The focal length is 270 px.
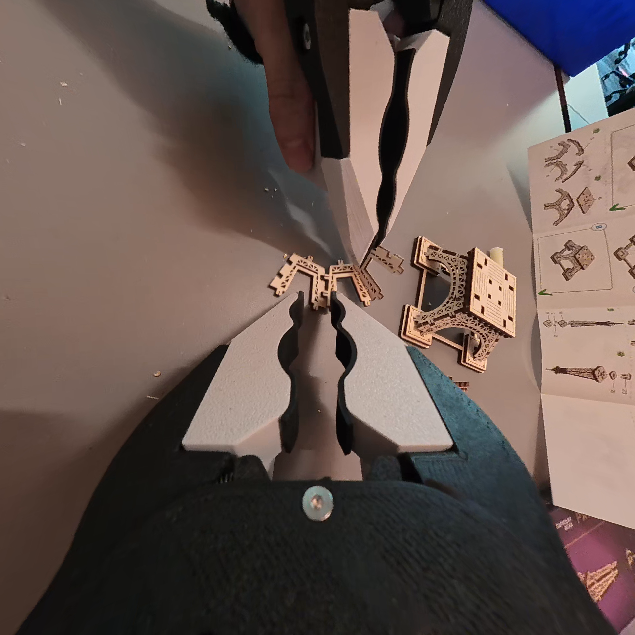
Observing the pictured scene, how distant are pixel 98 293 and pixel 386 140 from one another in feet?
0.496

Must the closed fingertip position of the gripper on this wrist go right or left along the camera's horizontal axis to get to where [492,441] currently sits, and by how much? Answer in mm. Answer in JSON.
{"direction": "right", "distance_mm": 42}

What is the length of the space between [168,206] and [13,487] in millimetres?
129

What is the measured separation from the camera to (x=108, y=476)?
2.24 inches

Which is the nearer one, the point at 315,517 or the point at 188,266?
the point at 315,517

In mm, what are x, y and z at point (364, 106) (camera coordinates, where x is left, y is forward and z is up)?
(-18, 102, 81)

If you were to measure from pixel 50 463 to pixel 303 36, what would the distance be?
17.5cm

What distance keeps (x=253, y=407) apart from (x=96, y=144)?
0.150m

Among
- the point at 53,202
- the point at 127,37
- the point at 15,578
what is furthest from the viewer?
the point at 127,37

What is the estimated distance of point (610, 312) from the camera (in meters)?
0.229

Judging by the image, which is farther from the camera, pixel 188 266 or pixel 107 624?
pixel 188 266

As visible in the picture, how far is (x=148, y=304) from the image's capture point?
0.124 meters

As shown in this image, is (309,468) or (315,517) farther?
(309,468)

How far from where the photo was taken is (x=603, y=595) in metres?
0.191

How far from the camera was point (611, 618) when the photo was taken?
19.0 centimetres

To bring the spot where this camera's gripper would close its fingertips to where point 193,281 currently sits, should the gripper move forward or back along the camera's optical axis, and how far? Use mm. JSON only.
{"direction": "back", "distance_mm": 18}

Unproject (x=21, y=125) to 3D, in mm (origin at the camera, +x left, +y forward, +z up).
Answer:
(129, 117, 84)

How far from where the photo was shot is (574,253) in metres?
0.256

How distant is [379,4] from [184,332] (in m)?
0.160

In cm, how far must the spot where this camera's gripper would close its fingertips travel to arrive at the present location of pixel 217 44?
17.0

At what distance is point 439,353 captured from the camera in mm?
196

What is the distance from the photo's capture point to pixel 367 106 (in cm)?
10.3

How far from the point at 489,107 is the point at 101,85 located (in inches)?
14.57

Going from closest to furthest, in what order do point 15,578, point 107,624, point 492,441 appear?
1. point 107,624
2. point 492,441
3. point 15,578

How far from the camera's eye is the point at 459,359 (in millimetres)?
204

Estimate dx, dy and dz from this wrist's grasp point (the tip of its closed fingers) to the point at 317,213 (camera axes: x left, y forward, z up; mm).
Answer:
(0, 22, 54)

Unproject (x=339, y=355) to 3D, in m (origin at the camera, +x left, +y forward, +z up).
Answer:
(-0.009, 0.111, -0.016)
